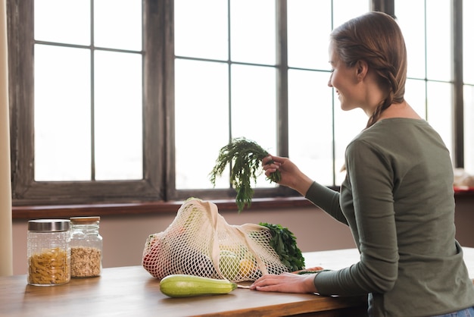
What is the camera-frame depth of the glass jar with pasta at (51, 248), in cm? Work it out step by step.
Edges: (49, 219), (48, 285)
True size parallel to the image plane ≈ 17.8 cm
Size in the image = √((49 - 48)² + (285 - 219)²) = 66 px
Focal length ≈ 580 px
Distance from the camera = focal length × true size / size in the image = 580 × 17.8 / 66 = 156.4 cm
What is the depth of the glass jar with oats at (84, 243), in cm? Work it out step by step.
Edges: (86, 216), (87, 277)
True size parallel to the image plane ≈ 17.4 cm
Size in the image = √((87 - 86)² + (277 - 216)²) = 61 px
Distance from the camera = focal length × true size / size in the image = 580 × 17.4 / 61 = 165.4 cm
